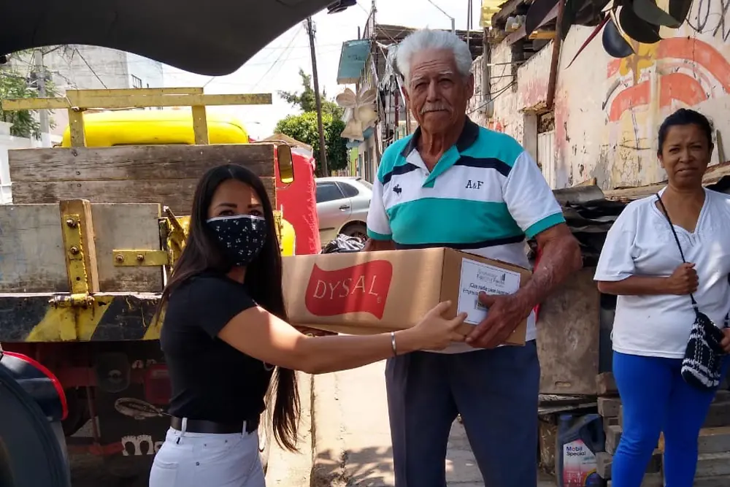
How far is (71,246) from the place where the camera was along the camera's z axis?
2578mm

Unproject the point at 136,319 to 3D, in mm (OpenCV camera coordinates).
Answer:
(-1004, 333, 2633)

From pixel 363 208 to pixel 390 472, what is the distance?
27.2 feet

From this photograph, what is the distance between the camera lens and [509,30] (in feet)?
28.3

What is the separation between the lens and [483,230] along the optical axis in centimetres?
177

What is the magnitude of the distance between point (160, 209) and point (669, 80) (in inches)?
146

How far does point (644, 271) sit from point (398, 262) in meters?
1.25

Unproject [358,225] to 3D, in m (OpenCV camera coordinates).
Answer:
(-0.12, -0.33, 11.47)

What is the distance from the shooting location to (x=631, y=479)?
238 centimetres

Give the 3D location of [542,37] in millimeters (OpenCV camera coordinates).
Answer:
(2115, -2449, 7141)

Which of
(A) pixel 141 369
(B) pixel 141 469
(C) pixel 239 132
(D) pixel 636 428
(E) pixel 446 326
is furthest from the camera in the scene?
(C) pixel 239 132

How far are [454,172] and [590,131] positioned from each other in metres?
4.60

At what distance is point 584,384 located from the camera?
3.05 meters

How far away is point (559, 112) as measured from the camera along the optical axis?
22.5 ft

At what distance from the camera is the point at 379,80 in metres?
19.3

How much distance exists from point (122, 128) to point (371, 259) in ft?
10.2

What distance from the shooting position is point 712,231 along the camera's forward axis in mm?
2295

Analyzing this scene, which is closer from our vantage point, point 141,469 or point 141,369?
point 141,369

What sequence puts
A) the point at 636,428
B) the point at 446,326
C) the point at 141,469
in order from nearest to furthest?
the point at 446,326 → the point at 636,428 → the point at 141,469

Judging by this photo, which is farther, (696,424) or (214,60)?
(696,424)

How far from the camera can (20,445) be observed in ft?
5.47

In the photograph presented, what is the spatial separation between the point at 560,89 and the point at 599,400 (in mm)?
4693

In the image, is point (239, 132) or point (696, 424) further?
point (239, 132)
